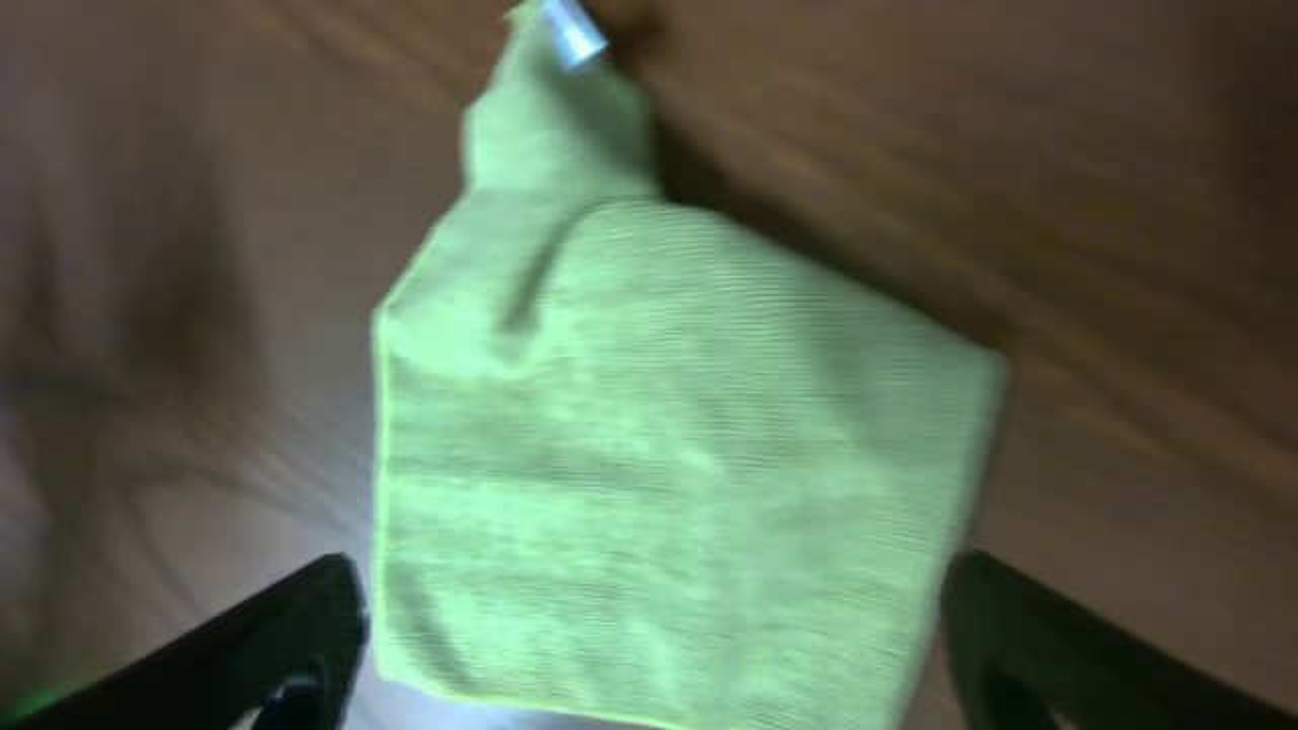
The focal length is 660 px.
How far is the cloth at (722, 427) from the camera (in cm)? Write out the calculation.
True size ~ 22.6 cm
Opposite edges: (378, 316), (971, 508)
Apparent size = sqrt((971 - 378)**2 + (508 - 316)**2) = 623 px
Depth = focal length * true size / apparent size = 660 * 22.6 / 623 = 23.9 cm
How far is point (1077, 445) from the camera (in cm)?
22.7
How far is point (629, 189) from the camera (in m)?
0.226
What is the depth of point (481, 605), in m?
0.267
